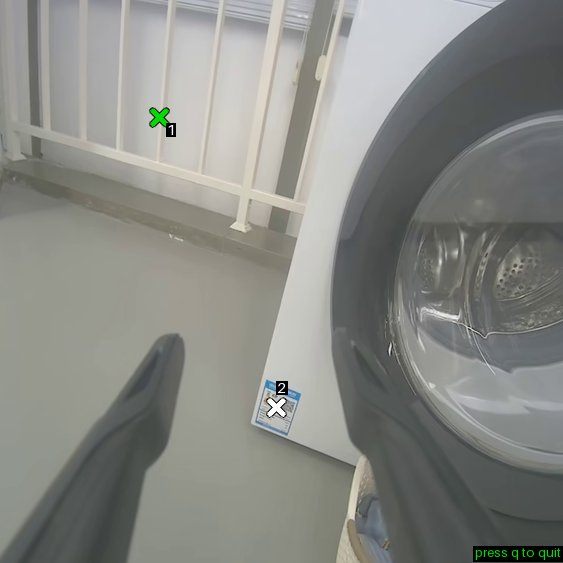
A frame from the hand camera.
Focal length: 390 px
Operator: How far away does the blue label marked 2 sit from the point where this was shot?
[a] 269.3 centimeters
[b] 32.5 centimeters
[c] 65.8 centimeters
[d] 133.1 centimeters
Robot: c
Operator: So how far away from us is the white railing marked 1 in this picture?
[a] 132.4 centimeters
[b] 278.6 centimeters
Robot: a
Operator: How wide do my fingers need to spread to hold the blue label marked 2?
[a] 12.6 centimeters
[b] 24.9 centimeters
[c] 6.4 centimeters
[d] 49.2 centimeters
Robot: c
